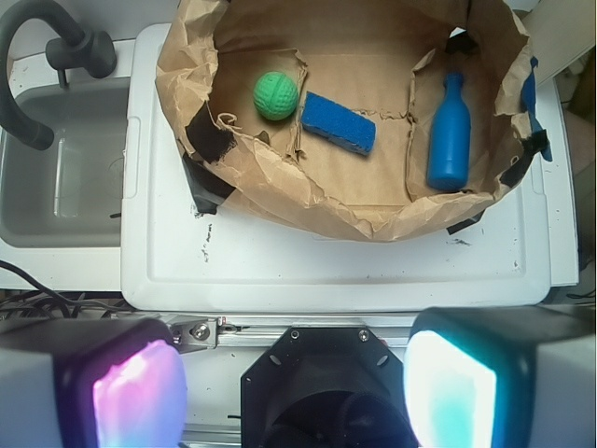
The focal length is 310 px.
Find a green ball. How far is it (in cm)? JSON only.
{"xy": [276, 95], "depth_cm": 25.7}
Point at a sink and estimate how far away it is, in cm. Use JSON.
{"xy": [56, 177], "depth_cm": 32.6}
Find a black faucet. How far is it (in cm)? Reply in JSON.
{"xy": [56, 47], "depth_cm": 28.0}
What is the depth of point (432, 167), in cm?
26.4
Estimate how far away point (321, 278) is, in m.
0.28
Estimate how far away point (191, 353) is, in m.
0.28
